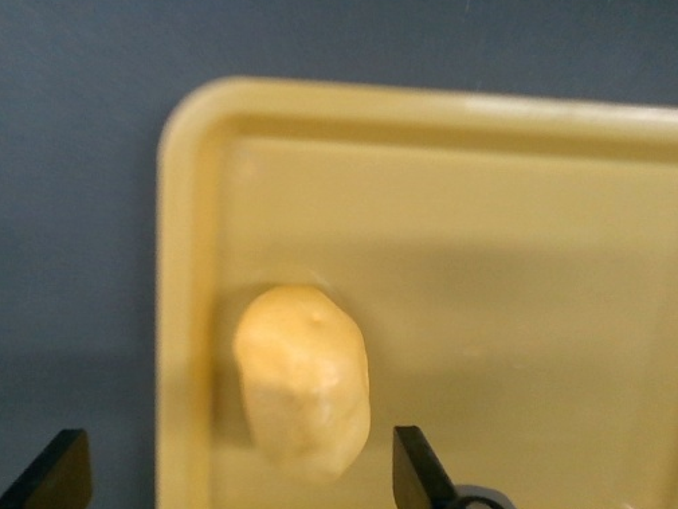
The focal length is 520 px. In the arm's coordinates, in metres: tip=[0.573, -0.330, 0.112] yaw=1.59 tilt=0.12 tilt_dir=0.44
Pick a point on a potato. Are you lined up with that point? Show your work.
Potato: at (300, 349)
Spot straight below the gripper: (244, 370)
Error right in the picture ≈ 0.024 m
Error up in the picture ≈ 0.012 m
Picture right, in the arm's axes = (cos(yaw), sin(yaw)) = (cos(1.59), sin(1.59)) = (-0.019, 1.000)
Picture up, in the arm's axes = (-sin(yaw), cos(yaw)) = (-1.000, -0.019)
Move = error right × picture right + error up × picture up = 0.024 × (-0.019, 1.000) + 0.012 × (-1.000, -0.019) = (-0.012, 0.024) m
New position = tip + move = (0.573, -0.330) + (-0.012, 0.024) = (0.561, -0.306) m
Length of the move = √((-0.012)² + 0.024²) = 0.027 m
Lined up (within 0.02 m)? 0.027 ≥ 0.02, so no
